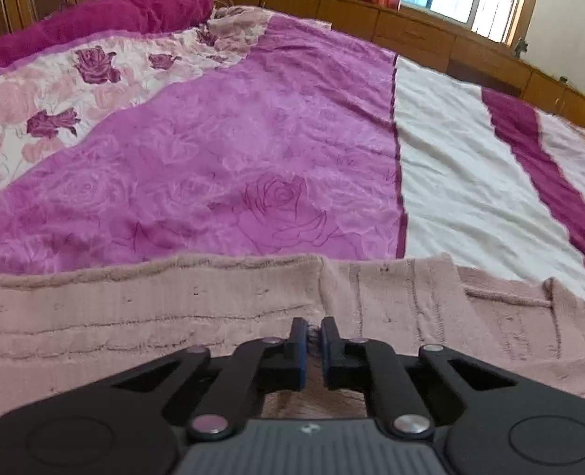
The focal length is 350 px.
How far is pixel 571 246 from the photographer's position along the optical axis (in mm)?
384

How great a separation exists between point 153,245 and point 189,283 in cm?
5.5

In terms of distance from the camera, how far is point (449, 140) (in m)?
0.60

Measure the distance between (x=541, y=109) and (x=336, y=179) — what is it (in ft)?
8.06

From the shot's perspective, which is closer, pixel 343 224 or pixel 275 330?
pixel 275 330

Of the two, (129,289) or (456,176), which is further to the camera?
(456,176)

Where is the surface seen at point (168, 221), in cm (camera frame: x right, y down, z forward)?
(-10.4, -1.4, 27.7)

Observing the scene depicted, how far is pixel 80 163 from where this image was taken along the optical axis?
33.6 centimetres

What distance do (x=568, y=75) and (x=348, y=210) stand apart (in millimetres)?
3146

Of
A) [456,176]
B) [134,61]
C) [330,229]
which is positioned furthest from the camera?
[134,61]

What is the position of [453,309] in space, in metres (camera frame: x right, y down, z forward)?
(0.131, 0.059, 0.257)

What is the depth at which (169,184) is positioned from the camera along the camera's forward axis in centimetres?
32.6

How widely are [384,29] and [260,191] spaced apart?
2145mm

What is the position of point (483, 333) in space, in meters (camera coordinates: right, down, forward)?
(0.155, 0.078, 0.242)

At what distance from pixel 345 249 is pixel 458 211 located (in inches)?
7.42

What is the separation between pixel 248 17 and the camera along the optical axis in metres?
1.00

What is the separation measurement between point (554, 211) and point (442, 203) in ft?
0.89

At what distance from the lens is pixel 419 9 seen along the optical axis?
6.888 feet

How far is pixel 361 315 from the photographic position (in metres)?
0.24

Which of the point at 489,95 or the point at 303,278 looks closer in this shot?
the point at 303,278

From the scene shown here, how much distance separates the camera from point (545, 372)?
0.661 feet

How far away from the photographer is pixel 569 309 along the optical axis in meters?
0.27

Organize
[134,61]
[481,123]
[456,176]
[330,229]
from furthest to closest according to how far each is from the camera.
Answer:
[481,123] > [134,61] > [456,176] > [330,229]
